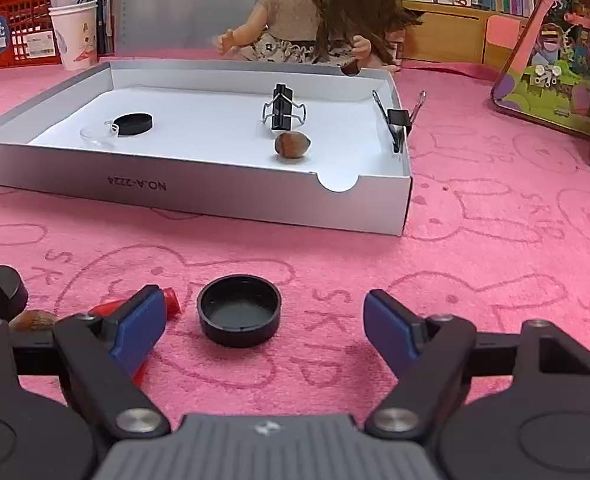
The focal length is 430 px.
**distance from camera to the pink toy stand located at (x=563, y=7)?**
32.6 cm

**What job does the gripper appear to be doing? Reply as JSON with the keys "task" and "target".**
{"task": "picking up a small object, perhaps to put it in the box", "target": "round black object"}

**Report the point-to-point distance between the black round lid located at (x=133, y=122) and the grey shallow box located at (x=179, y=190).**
14.1 cm

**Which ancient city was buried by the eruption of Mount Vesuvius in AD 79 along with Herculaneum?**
Pompeii was buried along with Herculaneum.

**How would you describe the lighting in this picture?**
Bright and fairly even

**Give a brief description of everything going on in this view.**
A black two-fingered gripper with bluish pads reaches over a pink patterned surface, with a small round black object between its fingers. Beyond it is a shallow white-lined box holding a few small items. Behind the box are a paper cup, part of a doll-like or human figure with long brown hair, and a colourful decorated item.

